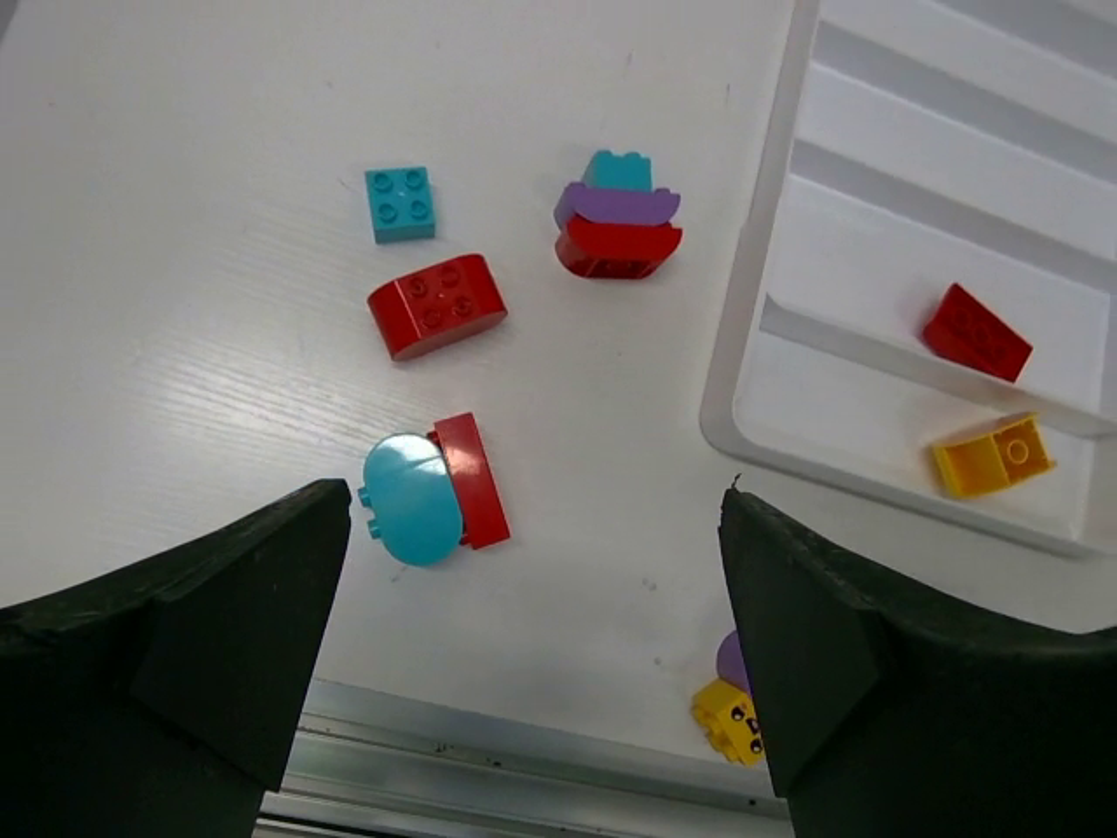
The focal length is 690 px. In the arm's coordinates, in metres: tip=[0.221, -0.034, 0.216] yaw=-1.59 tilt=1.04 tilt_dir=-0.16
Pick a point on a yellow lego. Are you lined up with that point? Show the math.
Yellow lego: at (723, 707)
Where the gripper would land if it went straight down: (462, 513)
Error right in the picture ≈ 0.132 m
Error up in the picture ≈ -0.095 m
Picture right, in the arm's axes = (cos(yaw), sin(yaw)) = (cos(-1.59), sin(-1.59)) = (-0.019, -1.000)
Picture up, in the arm's axes = (-sin(yaw), cos(yaw)) = (1.000, -0.019)
Move = error right × picture right + error up × picture up = 0.132 × (-0.019, -1.000) + (-0.095) × (1.000, -0.019) = (-0.098, -0.130) m
Target = tip + move = (0.221, -0.034) + (-0.098, -0.130) = (0.123, -0.164) m
Distance to move = √((-0.098)² + (-0.130)²) = 0.163 m
Lined up (within 0.02 m)? 0.163 ≥ 0.02, so no
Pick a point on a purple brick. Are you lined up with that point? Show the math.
Purple brick: at (599, 205)
Where the gripper would land if it went straight down: (462, 513)
Error right in the picture ≈ 0.066 m
Error up in the picture ≈ 0.158 m
Picture right, in the arm's axes = (cos(yaw), sin(yaw)) = (cos(-1.59), sin(-1.59)) = (-0.019, -1.000)
Picture up, in the arm's axes = (-sin(yaw), cos(yaw)) = (1.000, -0.019)
Move = error right × picture right + error up × picture up = 0.066 × (-0.019, -1.000) + 0.158 × (1.000, -0.019) = (0.157, -0.069) m
Target = tip + move = (0.221, -0.034) + (0.157, -0.069) = (0.378, -0.103) m
Distance to move = √(0.157² + (-0.069)²) = 0.171 m
Lined up (within 0.02 m)? 0.171 ≥ 0.02, so no
